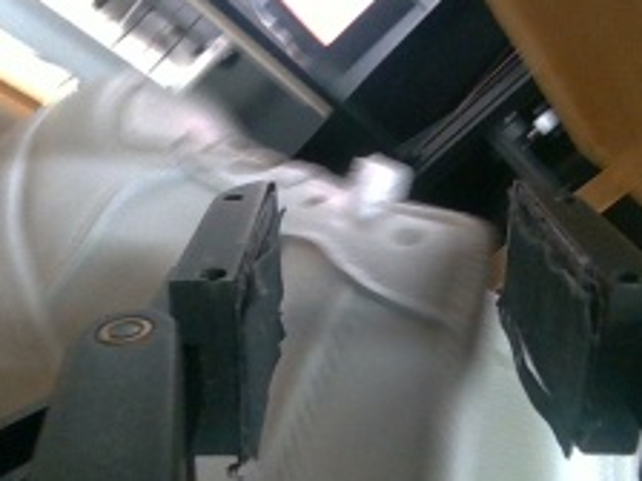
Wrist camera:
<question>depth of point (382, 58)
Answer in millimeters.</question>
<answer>Around 1579 mm.</answer>
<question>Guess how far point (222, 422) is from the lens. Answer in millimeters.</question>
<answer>Around 85 mm.</answer>
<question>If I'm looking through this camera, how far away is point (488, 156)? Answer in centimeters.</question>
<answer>Around 157.9 cm.</answer>
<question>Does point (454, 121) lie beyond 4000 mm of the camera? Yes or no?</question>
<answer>No.</answer>
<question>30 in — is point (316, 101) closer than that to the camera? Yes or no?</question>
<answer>No.</answer>
